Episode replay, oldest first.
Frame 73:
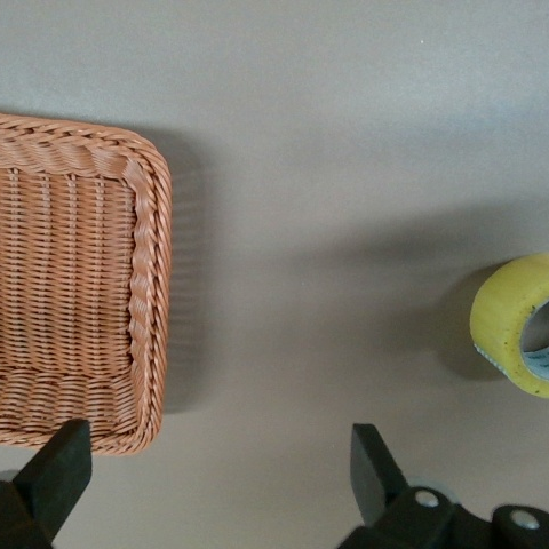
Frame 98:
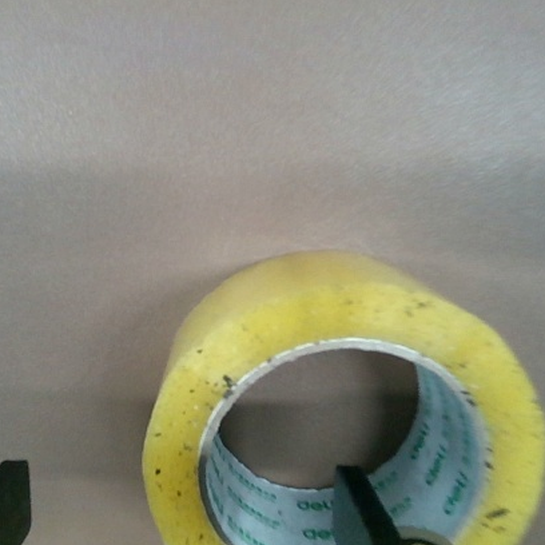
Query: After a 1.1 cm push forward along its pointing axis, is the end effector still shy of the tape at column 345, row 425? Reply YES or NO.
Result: YES.
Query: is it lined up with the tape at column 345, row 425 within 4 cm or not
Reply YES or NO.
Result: NO.
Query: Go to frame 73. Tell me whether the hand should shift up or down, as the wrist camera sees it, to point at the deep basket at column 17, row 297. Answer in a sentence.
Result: Move the hand up.
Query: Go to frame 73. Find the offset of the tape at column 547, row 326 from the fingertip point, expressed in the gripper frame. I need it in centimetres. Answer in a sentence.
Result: It's 27.6 cm right, 0.0 cm up and 22.9 cm forward.
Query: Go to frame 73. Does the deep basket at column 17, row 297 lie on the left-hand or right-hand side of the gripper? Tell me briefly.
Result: Left, judging by the image.
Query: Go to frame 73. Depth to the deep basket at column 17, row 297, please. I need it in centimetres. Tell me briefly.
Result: Depth: 36.9 cm.
